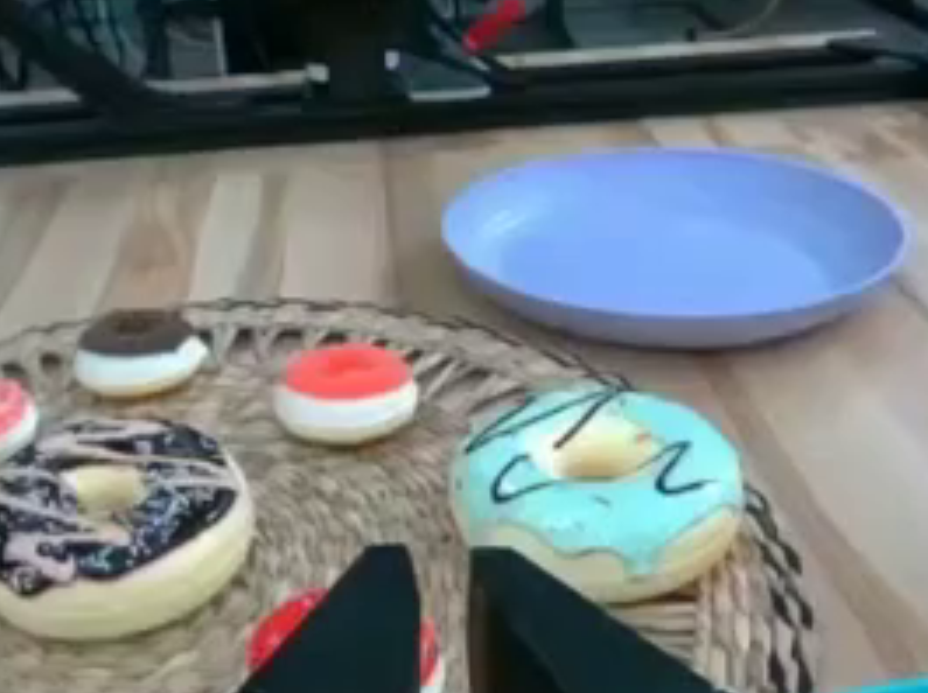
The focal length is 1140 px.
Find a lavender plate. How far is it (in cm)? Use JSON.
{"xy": [656, 246], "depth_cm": 53.2}
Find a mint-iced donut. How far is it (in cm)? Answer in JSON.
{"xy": [649, 505], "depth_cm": 30.5}
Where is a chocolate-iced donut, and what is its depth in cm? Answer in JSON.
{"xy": [113, 526], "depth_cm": 30.8}
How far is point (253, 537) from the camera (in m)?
0.352
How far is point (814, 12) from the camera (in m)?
4.047
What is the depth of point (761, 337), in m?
0.432
